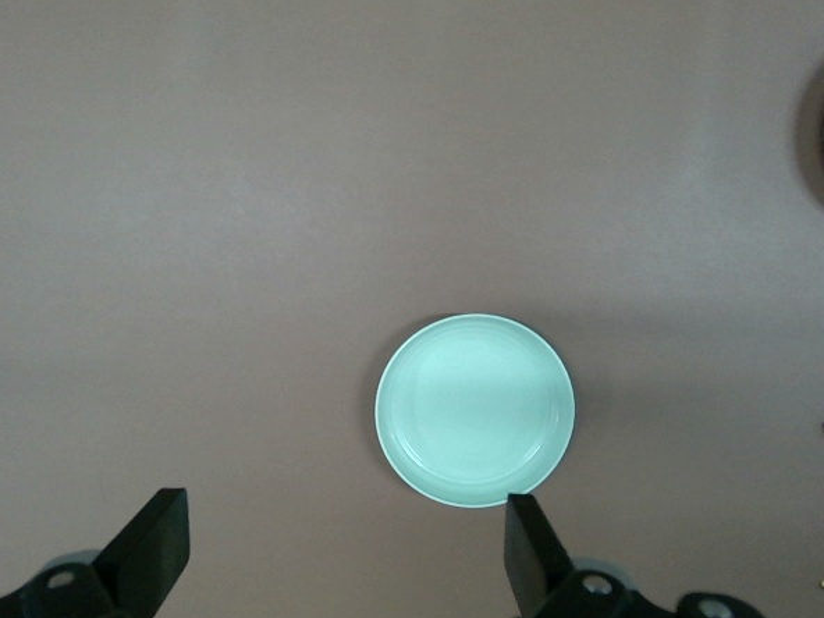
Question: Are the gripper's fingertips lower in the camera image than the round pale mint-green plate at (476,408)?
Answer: yes

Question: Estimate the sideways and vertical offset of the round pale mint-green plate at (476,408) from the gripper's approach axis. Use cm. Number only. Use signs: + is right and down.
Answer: (10.7, 6.8)

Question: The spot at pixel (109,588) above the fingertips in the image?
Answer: no

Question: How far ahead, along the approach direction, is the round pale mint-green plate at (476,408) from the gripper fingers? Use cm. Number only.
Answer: 39.2

